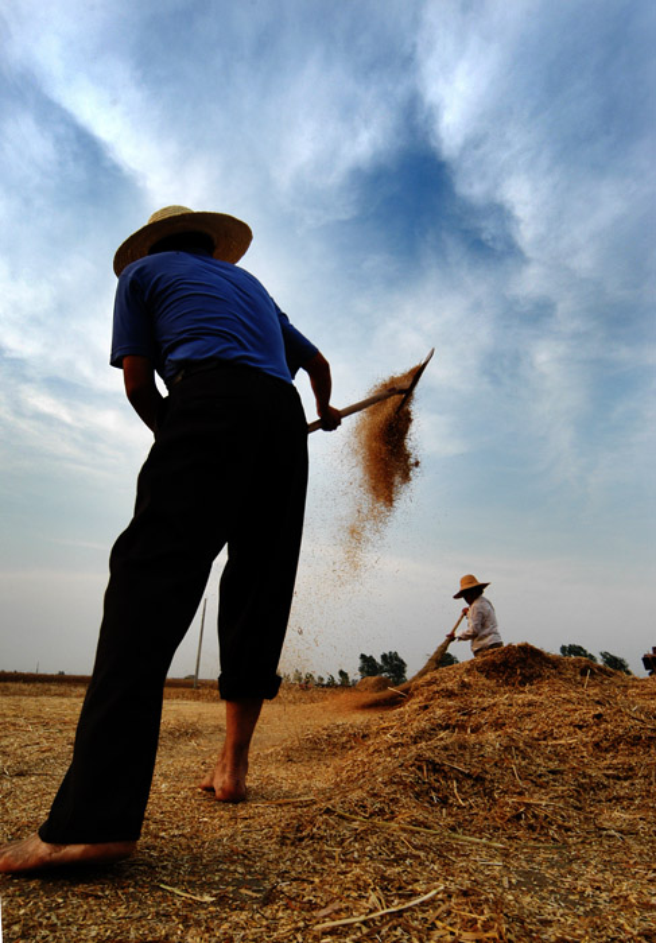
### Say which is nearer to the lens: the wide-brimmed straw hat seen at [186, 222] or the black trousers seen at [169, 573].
the black trousers

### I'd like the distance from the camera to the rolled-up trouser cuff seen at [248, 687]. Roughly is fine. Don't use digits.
one hundred eighty-three centimetres

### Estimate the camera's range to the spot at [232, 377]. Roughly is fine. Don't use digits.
one hundred sixty-five centimetres

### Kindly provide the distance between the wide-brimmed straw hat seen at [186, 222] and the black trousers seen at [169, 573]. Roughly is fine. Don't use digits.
one hundred five centimetres

